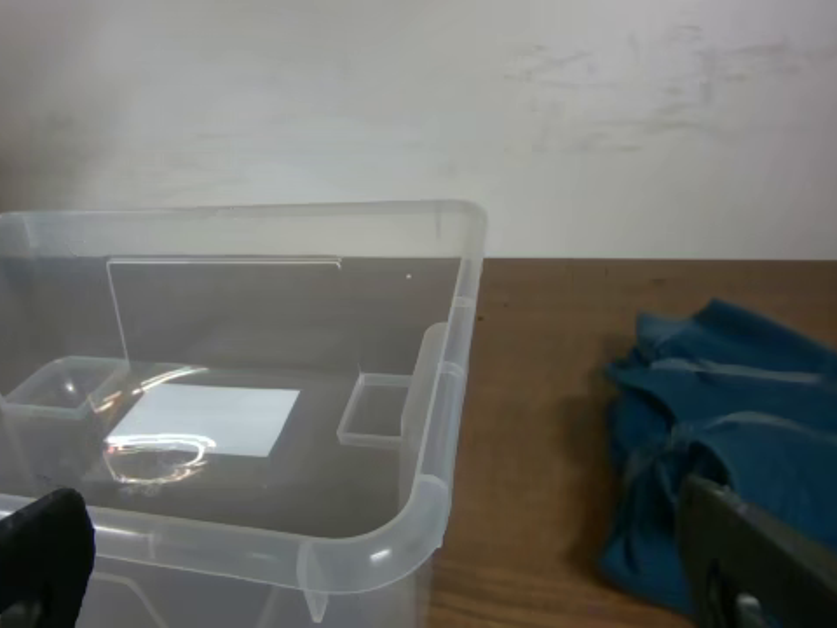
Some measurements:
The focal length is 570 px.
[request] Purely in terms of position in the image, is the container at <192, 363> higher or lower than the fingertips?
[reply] Higher.
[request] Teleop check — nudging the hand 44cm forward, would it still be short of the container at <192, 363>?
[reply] No.
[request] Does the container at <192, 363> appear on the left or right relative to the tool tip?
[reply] left
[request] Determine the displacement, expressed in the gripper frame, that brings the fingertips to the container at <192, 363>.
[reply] Left: 14.2cm, down: 16.4cm and forward: 33.9cm.
